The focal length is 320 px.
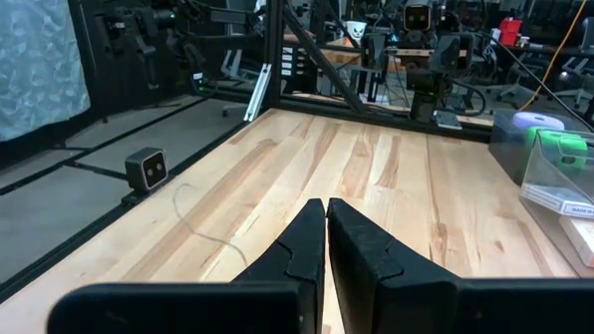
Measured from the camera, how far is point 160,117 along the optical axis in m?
3.030

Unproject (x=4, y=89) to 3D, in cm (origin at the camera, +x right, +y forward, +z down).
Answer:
(-186.5, 208.0, -49.6)

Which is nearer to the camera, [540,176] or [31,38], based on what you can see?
[540,176]

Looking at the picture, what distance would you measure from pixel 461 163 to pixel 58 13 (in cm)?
276.4

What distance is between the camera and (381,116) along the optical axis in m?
0.741

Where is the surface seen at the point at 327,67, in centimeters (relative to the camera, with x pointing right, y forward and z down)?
(6.9, 73.6, -22.6)

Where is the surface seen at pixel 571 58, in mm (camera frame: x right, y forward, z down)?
(3075, 3569, -1215)

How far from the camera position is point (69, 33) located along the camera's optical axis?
2.348 metres

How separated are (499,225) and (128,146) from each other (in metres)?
2.616

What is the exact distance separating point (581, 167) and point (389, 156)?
287 mm

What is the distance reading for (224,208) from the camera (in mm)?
426

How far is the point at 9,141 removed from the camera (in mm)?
2173

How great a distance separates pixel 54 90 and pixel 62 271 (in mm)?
2626

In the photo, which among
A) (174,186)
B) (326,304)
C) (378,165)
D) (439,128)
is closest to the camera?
(326,304)

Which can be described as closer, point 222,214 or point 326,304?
point 326,304

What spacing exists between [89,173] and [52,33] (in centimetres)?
107.6

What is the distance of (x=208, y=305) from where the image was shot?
1.37 inches

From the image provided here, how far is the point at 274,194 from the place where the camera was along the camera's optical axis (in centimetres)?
46.3

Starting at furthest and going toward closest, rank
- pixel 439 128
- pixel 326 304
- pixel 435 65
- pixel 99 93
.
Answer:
1. pixel 99 93
2. pixel 439 128
3. pixel 435 65
4. pixel 326 304

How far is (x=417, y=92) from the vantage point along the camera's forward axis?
0.708 m

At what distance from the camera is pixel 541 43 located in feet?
11.823

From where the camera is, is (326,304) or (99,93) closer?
(326,304)

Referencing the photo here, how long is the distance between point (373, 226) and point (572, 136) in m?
0.553
